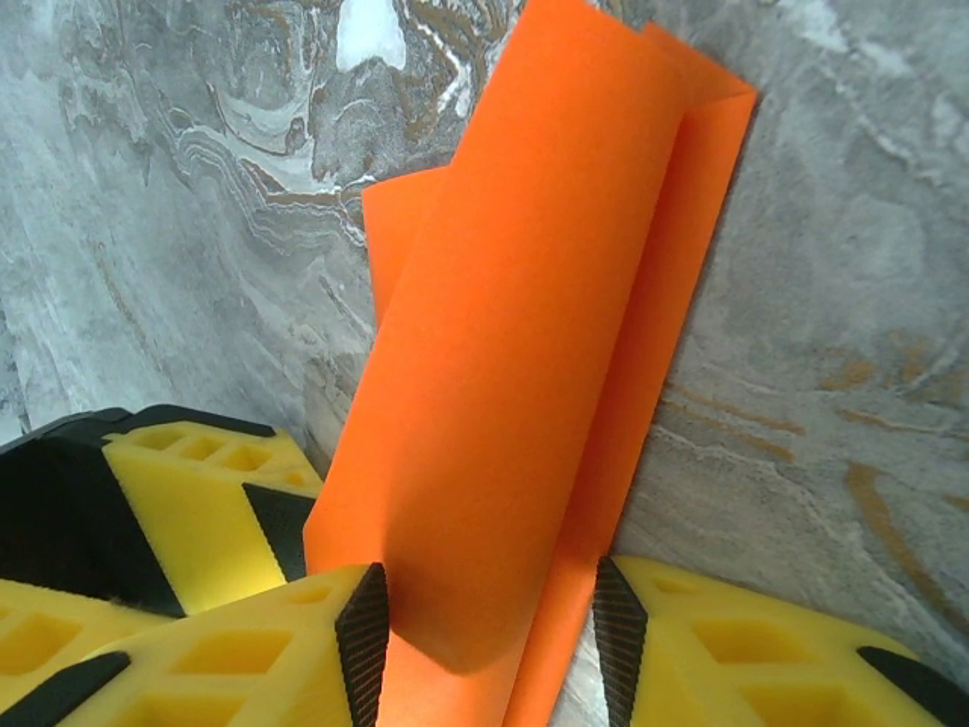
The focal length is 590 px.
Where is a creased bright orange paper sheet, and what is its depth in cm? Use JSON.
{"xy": [536, 264], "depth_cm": 7.1}
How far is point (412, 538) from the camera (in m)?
0.088
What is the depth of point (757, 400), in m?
0.072
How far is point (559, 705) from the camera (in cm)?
11.0
